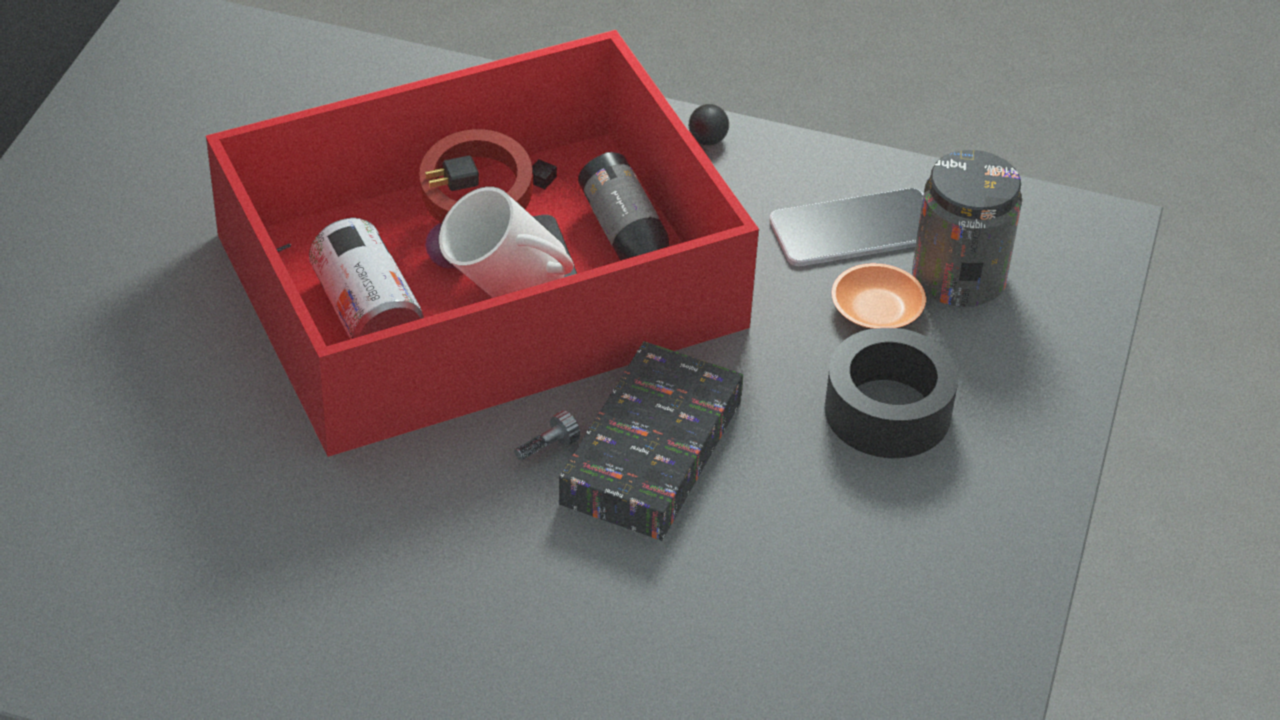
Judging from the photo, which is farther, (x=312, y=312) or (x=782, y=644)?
(x=312, y=312)

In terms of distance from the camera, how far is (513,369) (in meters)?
2.107

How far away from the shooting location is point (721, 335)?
7.207 feet

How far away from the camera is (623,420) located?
2072 millimetres

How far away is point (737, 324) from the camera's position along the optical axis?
219.6 cm

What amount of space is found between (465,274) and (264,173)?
224 millimetres

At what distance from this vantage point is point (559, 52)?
2285 millimetres

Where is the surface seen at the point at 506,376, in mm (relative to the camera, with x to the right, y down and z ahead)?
(-114, 14, 2109)

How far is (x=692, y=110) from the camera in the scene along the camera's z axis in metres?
2.418

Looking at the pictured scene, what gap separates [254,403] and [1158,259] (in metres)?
1.932

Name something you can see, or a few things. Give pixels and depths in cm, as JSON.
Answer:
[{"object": "plug", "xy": [456, 174], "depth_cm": 220.8}, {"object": "box", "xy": [651, 440], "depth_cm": 205.7}]

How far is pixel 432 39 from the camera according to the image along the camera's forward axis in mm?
4004

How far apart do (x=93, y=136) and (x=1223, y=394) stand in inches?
70.37

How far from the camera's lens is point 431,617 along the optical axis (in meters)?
1.964

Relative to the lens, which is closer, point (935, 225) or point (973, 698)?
point (973, 698)

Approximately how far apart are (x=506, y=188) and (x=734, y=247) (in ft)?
0.968

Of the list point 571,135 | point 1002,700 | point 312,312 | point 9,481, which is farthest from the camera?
point 571,135

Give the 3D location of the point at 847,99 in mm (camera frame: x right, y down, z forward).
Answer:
(332, -416, 3932)
